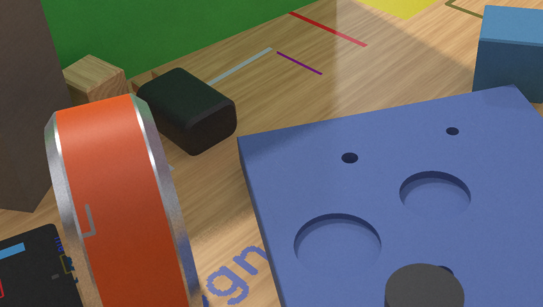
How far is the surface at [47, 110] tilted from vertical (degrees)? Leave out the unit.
0

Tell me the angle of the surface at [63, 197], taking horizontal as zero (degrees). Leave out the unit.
52

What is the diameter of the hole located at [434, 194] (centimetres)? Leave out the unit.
2.9

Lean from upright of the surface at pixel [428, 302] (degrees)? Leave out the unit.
90

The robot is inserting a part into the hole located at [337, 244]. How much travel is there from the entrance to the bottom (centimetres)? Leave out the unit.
0.3

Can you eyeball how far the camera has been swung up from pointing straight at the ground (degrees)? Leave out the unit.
50

